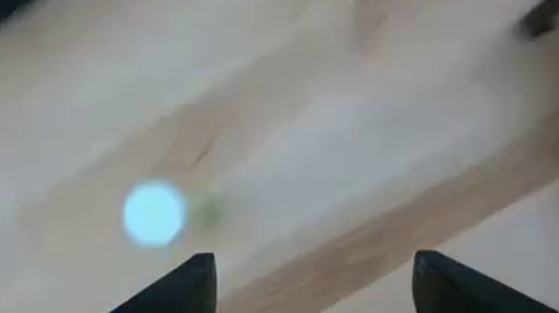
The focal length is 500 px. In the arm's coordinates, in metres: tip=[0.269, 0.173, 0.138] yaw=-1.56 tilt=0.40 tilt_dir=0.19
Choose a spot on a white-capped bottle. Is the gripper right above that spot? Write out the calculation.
White-capped bottle: at (156, 215)
Where the gripper would land: (312, 238)
Offset right in the image ≈ -0.062 m
Offset up in the image ≈ 0.012 m
Image right, in the arm's axes = (cos(yaw), sin(yaw)) = (cos(-1.56), sin(-1.56)) = (0.011, -1.000)
Image up, in the arm's axes = (-sin(yaw), cos(yaw)) = (1.000, 0.011)
Move = offset right × image right + offset up × image up = -0.062 × (0.011, -1.000) + 0.012 × (1.000, 0.011) = (0.011, 0.062) m
Goal = tip + move = (0.269, 0.173) + (0.011, 0.062) = (0.280, 0.235) m
Distance to move = √(0.011² + 0.062²) = 0.063 m
Lined up (within 0.02 m)? 0.063 ≥ 0.02, so no
